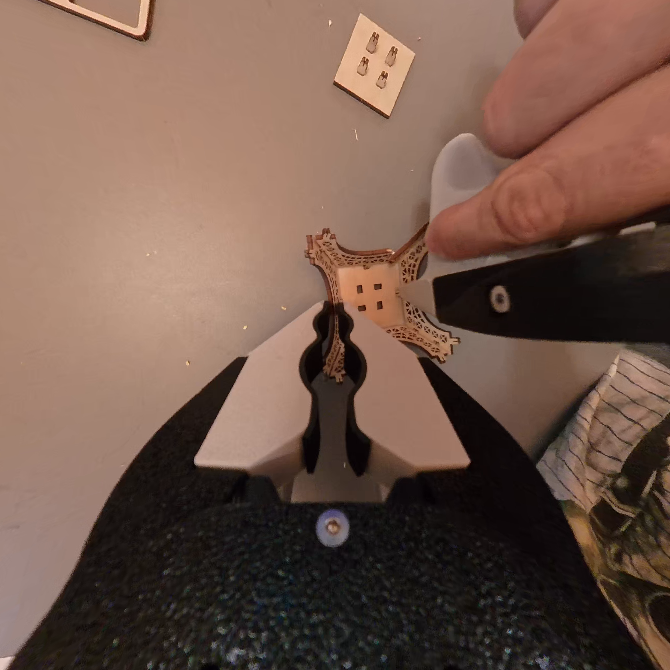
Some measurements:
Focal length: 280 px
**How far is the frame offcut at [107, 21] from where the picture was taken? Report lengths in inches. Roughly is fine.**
5 in.

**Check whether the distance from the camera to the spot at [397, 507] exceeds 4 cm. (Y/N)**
Y

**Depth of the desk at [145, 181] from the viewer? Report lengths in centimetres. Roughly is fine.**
Roughly 13 cm.

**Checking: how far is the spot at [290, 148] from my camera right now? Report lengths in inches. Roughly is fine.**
That's 6 in.

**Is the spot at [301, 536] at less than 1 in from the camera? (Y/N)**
N

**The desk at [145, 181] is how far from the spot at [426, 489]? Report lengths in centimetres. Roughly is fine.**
They're about 17 cm apart.

